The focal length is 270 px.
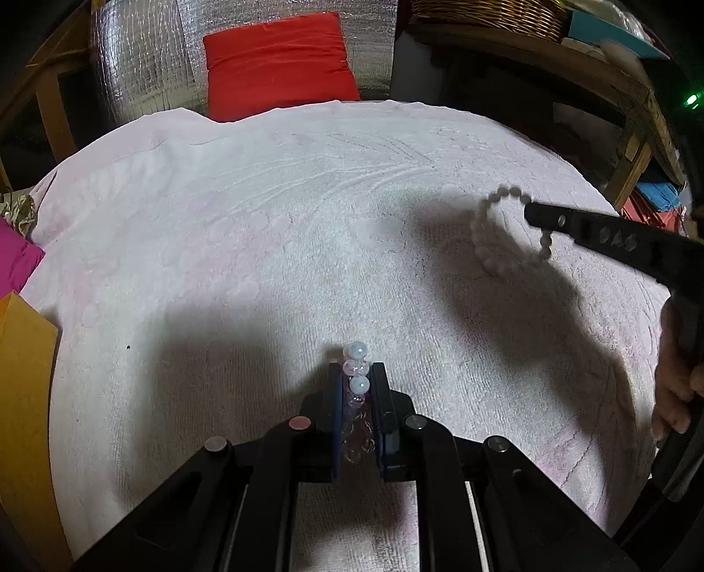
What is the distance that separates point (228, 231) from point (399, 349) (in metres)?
0.149

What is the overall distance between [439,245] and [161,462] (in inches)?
8.47

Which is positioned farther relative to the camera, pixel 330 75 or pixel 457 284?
pixel 330 75

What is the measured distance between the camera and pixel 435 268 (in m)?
0.164

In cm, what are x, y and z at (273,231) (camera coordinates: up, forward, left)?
(5.0, 18.2, 5.4)

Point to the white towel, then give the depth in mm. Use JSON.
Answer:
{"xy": [264, 229], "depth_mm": 183}

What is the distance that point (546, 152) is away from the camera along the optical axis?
1.215 feet

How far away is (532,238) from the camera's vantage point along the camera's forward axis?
0.628 ft

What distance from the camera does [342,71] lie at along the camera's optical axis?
1.754 ft

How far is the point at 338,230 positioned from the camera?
0.595 ft

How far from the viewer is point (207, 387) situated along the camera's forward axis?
0.121 m

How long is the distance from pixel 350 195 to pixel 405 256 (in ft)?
0.253

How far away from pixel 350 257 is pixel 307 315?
0.048 m

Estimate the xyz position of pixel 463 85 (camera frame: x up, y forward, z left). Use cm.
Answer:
(82.7, 71.2, -43.3)

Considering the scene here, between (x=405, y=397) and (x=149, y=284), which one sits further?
(x=149, y=284)

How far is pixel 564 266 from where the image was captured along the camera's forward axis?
0.176 m

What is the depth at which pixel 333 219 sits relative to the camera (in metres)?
0.188

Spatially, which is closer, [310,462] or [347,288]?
[310,462]
